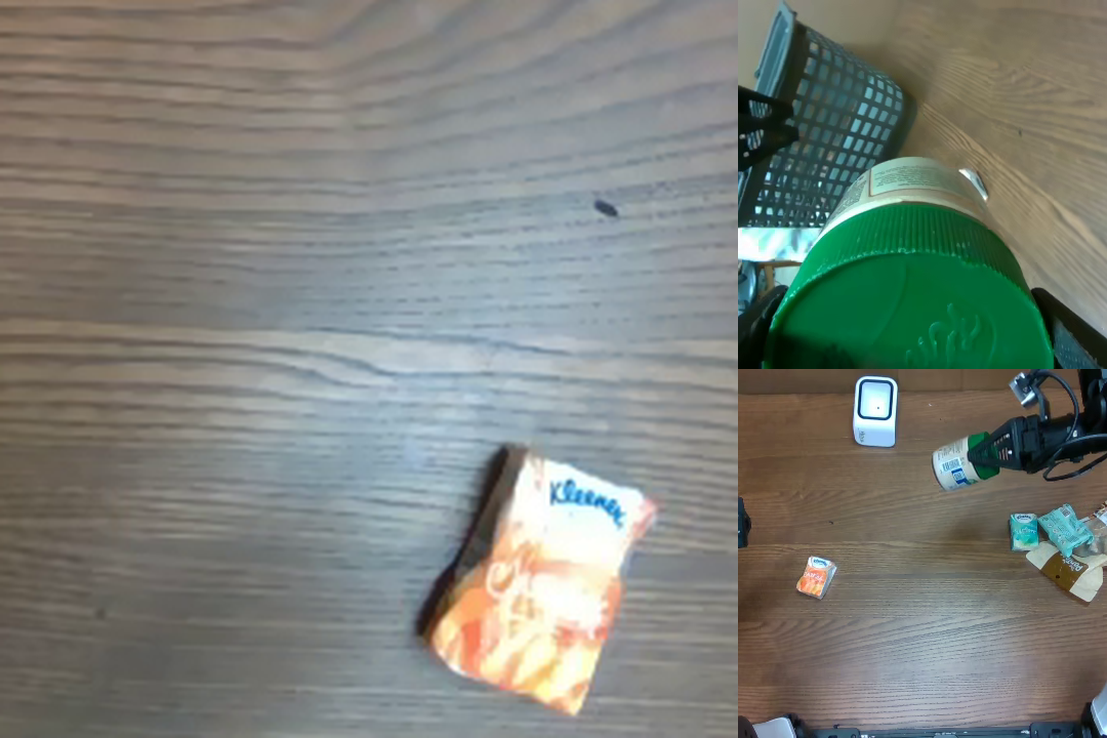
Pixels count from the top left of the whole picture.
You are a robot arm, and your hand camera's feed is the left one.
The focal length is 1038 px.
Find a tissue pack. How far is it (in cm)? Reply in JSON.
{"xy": [542, 577], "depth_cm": 32.3}
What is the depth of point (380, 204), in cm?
35.1
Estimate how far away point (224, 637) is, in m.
0.351
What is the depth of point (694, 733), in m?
0.358
